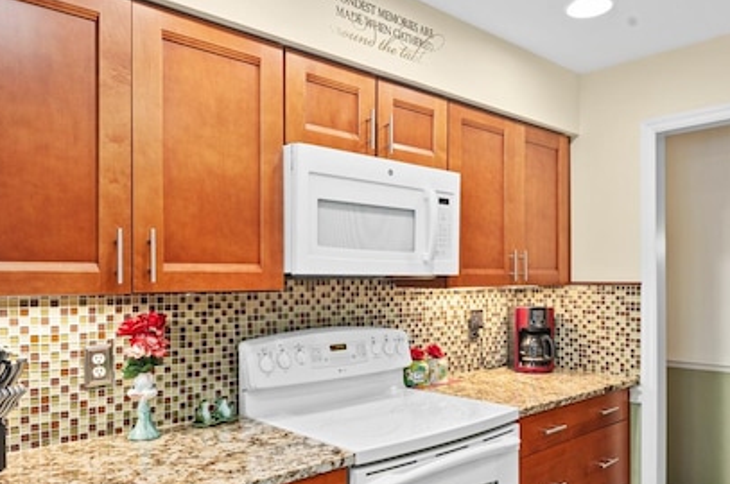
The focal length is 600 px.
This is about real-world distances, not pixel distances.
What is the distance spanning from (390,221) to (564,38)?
126 cm

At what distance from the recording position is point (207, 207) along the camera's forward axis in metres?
1.74

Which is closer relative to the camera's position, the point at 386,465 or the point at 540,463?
the point at 386,465

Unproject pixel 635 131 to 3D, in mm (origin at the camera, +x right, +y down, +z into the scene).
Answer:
(1299, -524, 2852)

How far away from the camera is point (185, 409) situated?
6.31 ft

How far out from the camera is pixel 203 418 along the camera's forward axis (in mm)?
1859

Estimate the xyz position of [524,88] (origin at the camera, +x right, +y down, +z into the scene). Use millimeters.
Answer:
(733, -696, 2762)

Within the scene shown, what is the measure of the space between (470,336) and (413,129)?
1.15 metres

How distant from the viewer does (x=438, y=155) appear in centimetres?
238

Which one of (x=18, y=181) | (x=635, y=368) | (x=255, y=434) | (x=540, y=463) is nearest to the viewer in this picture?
(x=18, y=181)

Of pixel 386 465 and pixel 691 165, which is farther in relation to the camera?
pixel 691 165

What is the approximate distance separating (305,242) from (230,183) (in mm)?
281

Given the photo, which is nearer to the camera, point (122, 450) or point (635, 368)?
point (122, 450)

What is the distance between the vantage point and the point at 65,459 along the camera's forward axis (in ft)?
5.08

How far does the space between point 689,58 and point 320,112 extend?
180 cm

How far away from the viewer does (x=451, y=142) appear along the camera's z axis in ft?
8.04

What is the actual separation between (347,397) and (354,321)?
0.35 meters

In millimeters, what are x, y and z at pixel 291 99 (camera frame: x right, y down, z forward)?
(-229, -445, 1934)

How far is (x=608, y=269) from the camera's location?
290 cm

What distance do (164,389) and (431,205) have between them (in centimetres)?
111

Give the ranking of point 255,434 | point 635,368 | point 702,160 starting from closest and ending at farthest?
point 255,434 < point 635,368 < point 702,160

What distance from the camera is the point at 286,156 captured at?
74.2 inches

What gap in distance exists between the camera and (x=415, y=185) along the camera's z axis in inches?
84.9
